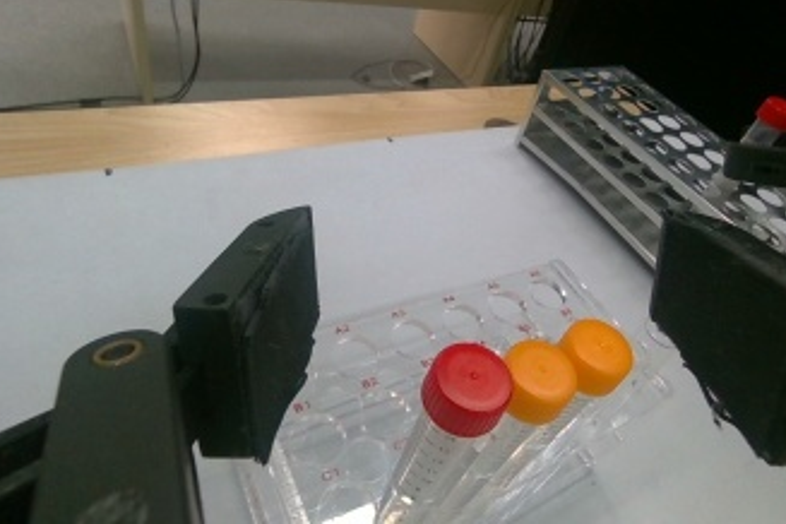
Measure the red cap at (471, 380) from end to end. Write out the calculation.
Actual size ~ 2.2 cm
Opposite edges: (446, 431), (487, 350)
Apparent size = sqrt((487 - 446)**2 + (431 - 350)**2) = 91 px
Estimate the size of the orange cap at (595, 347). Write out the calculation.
Actual size ~ 2.0 cm
Opposite edges: (584, 321), (613, 387)
Apparent size = sqrt((613 - 584)**2 + (387 - 321)**2) = 72 px
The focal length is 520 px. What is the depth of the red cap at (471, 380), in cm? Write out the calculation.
Distance from the camera = focal length * actual size / apparent size = 520 * 2.2 / 91 = 12.6 cm
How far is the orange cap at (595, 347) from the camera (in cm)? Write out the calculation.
Distance from the camera = focal length * actual size / apparent size = 520 * 2.0 / 72 = 14.4 cm
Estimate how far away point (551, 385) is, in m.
0.137
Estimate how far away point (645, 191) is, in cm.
37.7
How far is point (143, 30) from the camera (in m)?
1.400
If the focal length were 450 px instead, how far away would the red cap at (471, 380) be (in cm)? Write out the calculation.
Distance from the camera = focal length * actual size / apparent size = 450 * 2.2 / 91 = 10.9 cm
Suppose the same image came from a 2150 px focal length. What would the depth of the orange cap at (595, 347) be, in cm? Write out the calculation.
Distance from the camera = focal length * actual size / apparent size = 2150 * 2.0 / 72 = 59.7 cm
